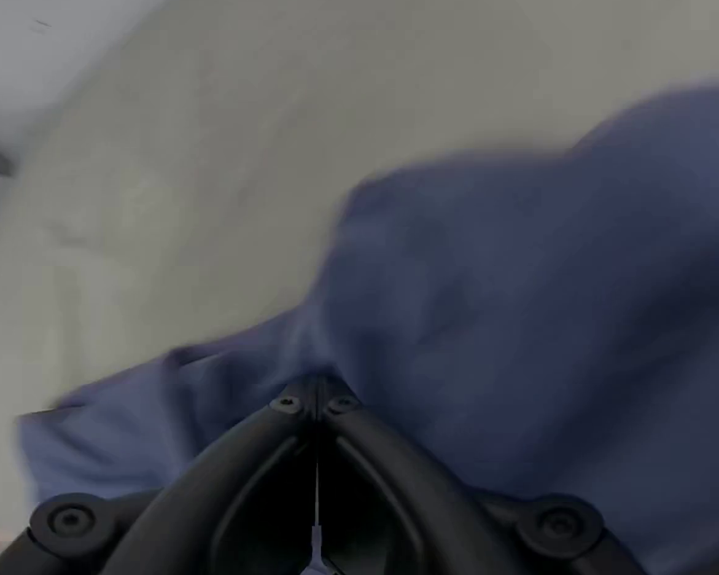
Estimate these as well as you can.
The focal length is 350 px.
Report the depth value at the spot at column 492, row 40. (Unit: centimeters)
16.3cm.

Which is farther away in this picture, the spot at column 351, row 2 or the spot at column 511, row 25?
The spot at column 351, row 2.

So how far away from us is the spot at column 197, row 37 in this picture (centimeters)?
26.3cm.

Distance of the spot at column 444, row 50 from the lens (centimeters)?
16.9cm.

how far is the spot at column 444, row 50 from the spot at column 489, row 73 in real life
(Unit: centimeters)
3.3cm.

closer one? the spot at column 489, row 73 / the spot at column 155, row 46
The spot at column 489, row 73.

